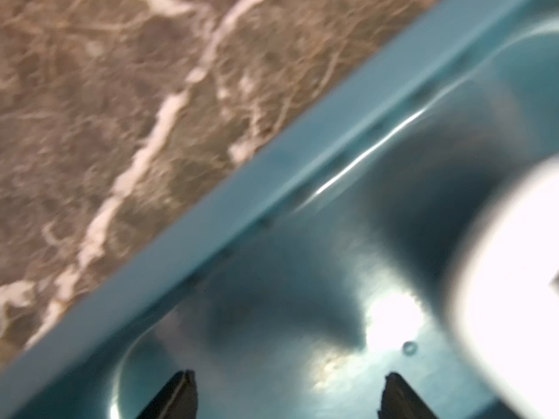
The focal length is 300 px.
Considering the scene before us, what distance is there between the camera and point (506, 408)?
0.364ft

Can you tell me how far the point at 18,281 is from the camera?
0.353 ft

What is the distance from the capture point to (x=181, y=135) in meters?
0.10

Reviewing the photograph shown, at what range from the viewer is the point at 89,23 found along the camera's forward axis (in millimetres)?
94

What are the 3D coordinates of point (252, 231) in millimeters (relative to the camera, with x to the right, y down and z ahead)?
(-9, 7, 103)

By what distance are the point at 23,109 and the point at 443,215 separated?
141 mm

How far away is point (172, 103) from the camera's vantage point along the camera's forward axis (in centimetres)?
9.7

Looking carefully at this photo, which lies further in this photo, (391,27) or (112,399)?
(112,399)

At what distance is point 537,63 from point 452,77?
0.088 feet

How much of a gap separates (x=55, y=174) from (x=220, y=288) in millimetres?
65

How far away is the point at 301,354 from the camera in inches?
4.30

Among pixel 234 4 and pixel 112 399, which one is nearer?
pixel 234 4

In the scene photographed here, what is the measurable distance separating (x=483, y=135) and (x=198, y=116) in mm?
93

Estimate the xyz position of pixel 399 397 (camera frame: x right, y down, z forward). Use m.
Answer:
(0.033, 0.048, 0.080)

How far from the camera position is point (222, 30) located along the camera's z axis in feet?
0.31

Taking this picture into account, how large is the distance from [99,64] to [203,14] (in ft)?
0.12

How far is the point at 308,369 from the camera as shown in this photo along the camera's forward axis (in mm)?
110

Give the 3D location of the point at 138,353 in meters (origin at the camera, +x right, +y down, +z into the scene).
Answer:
(-0.052, 0.050, 0.111)

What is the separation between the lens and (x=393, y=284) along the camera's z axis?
0.10 metres

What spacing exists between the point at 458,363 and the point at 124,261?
12.5cm
